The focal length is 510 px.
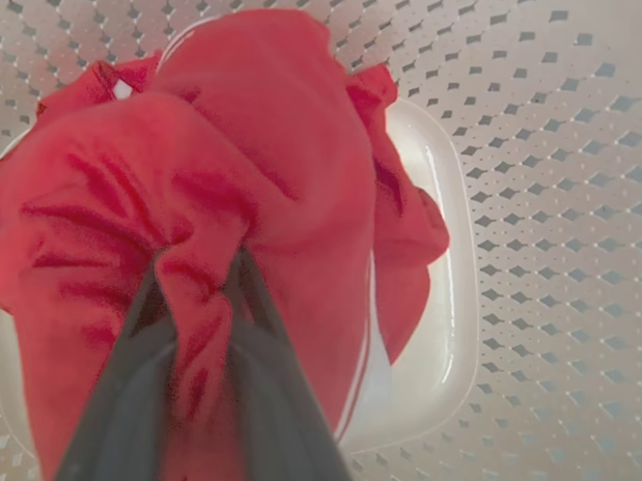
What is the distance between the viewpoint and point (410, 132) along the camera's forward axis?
11.88 inches

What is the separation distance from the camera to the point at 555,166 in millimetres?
259

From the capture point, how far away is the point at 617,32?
20.2cm

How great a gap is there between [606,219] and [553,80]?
63 millimetres

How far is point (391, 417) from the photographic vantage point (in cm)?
30.0

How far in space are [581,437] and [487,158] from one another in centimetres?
13.9

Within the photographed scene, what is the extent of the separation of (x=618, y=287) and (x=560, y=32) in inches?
4.24

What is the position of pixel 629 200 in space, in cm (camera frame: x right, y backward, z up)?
(12.2, -23.0, 1.6)

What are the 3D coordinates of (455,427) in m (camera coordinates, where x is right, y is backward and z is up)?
(0.071, -0.298, -0.102)

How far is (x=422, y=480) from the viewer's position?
0.883ft

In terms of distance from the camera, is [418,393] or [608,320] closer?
[608,320]

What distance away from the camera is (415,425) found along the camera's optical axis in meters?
0.302

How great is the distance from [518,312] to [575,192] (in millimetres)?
71

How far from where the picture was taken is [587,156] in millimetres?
242

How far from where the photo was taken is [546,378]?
0.897 feet

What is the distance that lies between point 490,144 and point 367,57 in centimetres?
8.6

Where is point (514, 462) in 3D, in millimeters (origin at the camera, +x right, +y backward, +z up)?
(90, -264, -105)

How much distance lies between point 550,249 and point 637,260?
43 millimetres

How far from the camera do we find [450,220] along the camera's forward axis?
312mm
